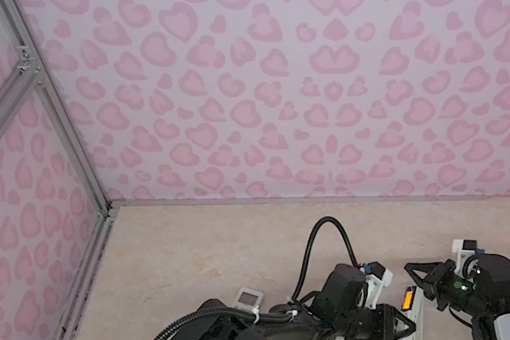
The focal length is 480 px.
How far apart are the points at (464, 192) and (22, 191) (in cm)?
102.7
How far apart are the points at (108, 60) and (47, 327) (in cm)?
57.4
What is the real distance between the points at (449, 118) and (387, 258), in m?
0.35
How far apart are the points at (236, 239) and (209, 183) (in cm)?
17.6
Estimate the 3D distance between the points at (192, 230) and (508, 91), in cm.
78.9
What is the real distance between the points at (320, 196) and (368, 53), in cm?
39.8
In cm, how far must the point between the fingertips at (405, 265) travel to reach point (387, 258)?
12.6
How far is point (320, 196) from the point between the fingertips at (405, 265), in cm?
35.7
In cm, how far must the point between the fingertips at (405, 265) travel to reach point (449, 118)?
36.3
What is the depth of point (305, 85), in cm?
102.3
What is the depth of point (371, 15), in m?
0.92
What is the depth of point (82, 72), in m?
0.98
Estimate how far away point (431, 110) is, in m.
1.07
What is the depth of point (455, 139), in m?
1.14
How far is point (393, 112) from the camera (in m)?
1.07
